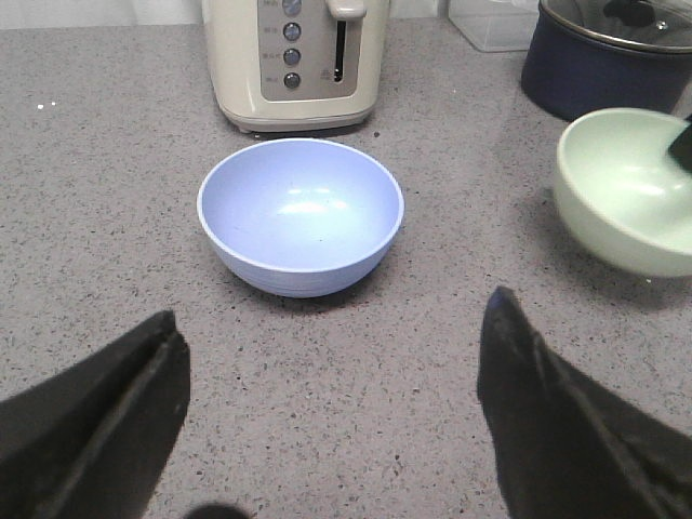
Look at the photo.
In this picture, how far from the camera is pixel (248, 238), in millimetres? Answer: ~377 mm.
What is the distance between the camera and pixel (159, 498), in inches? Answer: ~10.2 in.
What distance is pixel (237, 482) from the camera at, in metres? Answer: ~0.267 m.
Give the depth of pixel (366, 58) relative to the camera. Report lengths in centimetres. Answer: ~45.0 cm.
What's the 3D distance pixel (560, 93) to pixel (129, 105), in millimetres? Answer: ~424 mm.
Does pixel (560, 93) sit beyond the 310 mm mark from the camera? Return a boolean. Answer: True
